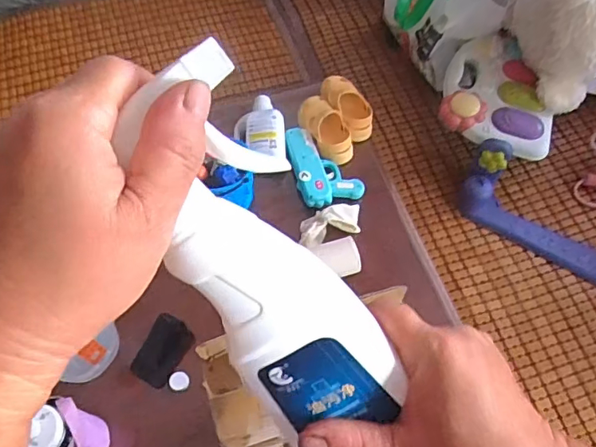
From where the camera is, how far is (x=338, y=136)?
1059 millimetres

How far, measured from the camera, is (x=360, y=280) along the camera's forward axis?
966 mm

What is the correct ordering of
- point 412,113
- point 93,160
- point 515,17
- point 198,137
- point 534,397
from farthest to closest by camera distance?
point 412,113 → point 515,17 → point 534,397 → point 198,137 → point 93,160

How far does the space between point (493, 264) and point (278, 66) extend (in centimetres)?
71.2

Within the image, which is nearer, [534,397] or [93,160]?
[93,160]

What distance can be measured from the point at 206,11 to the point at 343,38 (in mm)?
386

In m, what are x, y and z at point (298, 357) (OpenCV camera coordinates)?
(0.000, 0.063, 0.240)

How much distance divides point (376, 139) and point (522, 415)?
967 millimetres

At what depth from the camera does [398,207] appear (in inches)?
40.79

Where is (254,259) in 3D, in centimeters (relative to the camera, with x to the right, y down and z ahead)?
(-2.0, 1.6, 22.9)

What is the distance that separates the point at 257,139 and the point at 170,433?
0.56m

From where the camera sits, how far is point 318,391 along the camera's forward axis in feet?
0.83

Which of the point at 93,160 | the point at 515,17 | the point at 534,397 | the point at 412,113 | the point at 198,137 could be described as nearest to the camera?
the point at 93,160

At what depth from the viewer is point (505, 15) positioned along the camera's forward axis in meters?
1.11

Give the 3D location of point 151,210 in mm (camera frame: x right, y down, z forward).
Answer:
(-51, -5, 177)

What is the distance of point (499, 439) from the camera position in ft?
0.79

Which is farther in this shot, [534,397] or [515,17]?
[515,17]

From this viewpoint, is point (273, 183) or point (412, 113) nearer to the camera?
point (273, 183)

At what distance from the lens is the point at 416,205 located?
110.0 cm

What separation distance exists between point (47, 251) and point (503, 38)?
1.23m

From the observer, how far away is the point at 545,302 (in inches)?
39.08

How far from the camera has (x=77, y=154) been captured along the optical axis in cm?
16.6

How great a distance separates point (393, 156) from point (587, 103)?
1.663 feet
